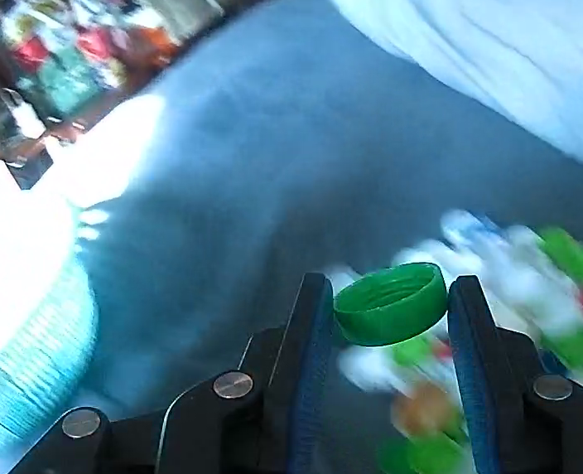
Q1. Depth reading at point 503,83?
A1. Around 54.7 cm

Q2. Depth reading at point 4,128?
A2. Around 138.3 cm

Q3. Depth reading at point 252,133?
A3. Around 73.6 cm

